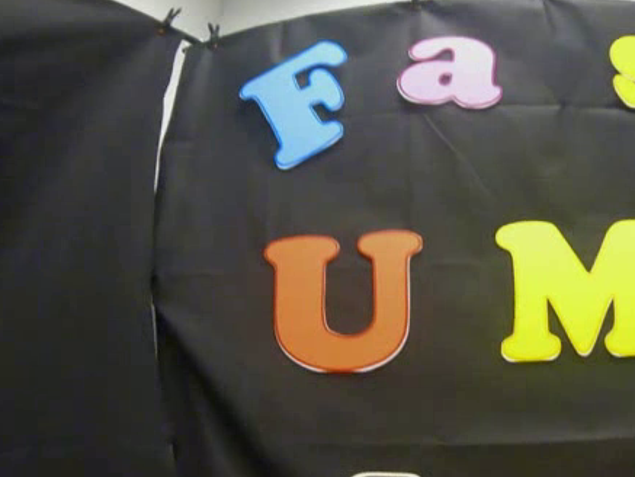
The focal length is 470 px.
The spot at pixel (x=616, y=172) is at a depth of 31.8 in.
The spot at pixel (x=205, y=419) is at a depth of 34.9 in.
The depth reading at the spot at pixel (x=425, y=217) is 35.5 in.
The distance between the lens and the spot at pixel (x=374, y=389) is 32.1 in.
